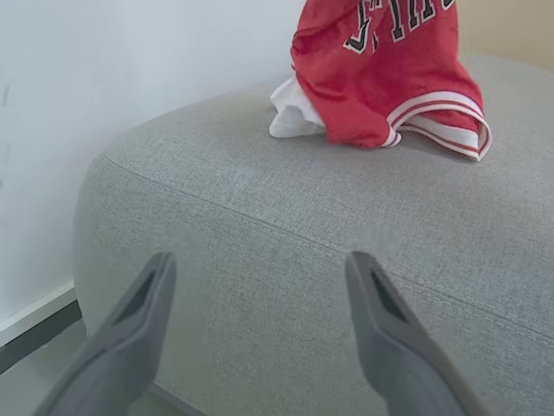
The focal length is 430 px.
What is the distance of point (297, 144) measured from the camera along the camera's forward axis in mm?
405

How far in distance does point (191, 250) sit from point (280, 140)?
0.440 feet

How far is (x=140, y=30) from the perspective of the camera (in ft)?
1.92

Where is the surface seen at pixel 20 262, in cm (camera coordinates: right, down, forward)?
(-32.1, 6.7, 51.9)

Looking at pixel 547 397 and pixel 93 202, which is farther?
pixel 93 202

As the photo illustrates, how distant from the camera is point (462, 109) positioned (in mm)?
397

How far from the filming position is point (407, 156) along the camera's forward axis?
408mm

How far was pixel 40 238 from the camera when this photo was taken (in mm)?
536

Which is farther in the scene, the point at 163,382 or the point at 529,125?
the point at 529,125

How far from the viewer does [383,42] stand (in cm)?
39.2

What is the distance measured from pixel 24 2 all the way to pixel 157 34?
0.20 meters

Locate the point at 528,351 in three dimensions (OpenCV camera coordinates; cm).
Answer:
(16.2, 9.2, 27.2)

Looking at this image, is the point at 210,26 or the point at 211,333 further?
the point at 210,26

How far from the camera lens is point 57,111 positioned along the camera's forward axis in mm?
507

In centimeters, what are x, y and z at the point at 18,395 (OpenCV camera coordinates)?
(-31.8, 23.0, 49.3)

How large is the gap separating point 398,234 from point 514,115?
1.089ft

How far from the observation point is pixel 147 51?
609 mm

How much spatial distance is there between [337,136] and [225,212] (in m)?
0.13

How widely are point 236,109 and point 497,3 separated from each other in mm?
1165

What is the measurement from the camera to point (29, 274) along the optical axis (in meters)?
0.54

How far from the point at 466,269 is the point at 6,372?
0.56 meters

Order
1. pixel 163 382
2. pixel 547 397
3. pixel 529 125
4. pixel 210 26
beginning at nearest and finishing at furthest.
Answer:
pixel 547 397 < pixel 163 382 < pixel 529 125 < pixel 210 26

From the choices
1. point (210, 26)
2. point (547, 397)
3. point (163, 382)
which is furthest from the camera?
point (210, 26)
